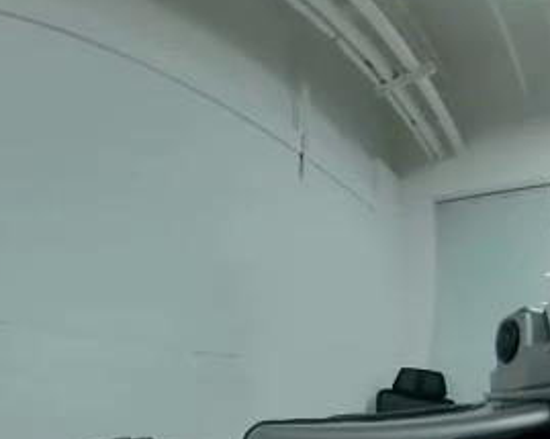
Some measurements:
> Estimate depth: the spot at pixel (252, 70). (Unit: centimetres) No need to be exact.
164 cm
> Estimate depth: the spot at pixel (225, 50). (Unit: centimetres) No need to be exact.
153 cm
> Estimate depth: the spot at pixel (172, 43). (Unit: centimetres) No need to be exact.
128 cm
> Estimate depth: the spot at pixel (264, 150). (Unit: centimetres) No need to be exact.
156 cm
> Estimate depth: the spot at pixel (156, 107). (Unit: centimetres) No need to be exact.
114 cm
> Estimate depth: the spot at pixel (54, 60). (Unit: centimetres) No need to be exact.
87 cm
